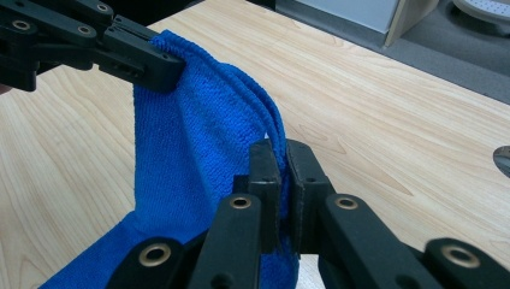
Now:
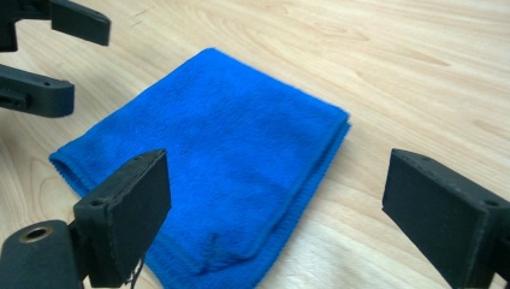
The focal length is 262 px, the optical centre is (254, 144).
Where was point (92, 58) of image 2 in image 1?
[89, 139]
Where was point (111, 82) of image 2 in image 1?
[105, 172]
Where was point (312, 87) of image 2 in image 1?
hidden
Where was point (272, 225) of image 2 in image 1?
out of view
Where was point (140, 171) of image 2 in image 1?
on the gripper
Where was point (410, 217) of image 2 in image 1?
on the gripper
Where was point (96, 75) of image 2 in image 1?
[92, 161]
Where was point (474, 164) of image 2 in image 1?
out of view
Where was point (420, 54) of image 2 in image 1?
[389, 178]
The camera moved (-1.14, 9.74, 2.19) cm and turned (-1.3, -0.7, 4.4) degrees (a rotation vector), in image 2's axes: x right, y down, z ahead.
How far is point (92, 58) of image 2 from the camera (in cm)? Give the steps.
Same point in image 1: (89, 139)
Lens distortion: small
Corrected for the turn = (89, 139) rotated by (1.3, 0.7, -4.4) degrees = (93, 146)
Disparity in y = 146 - 58 = 88 px
Pixels from centre = 146 - 144 = 2 px
Depth = (focal length * move down - pixels from centre * move ahead) / disparity = (262 * 9.74 - 2 * 2.19) / 88 = (2551.88 - 4.38) / 88 = 2547.5 / 88 = 28.9 cm
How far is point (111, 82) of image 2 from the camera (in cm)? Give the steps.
Same point in image 1: (105, 172)
Lens distortion: small
Corrected for the turn = (105, 172) rotated by (1.3, 0.7, -4.4) degrees = (112, 177)
Disparity in y = 177 - 82 = 95 px
Pixels from centre = 177 - 144 = 33 px
Depth = (focal length * move down - pixels from centre * move ahead) / disparity = (262 * 9.74 - 33 * 2.19) / 95 = (2551.88 - 72.27) / 95 = 2479.61 / 95 = 26.1 cm
